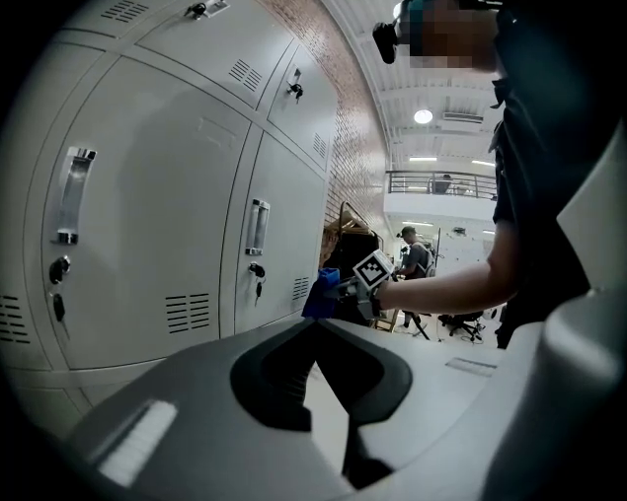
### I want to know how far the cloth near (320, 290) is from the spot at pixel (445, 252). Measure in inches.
around 171.3 inches

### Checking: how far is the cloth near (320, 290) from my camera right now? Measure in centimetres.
around 39.9 centimetres

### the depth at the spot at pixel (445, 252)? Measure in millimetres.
around 3109 millimetres

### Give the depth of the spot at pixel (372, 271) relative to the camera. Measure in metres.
around 0.328 metres

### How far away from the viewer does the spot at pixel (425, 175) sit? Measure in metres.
around 4.037 metres

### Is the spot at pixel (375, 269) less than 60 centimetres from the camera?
yes

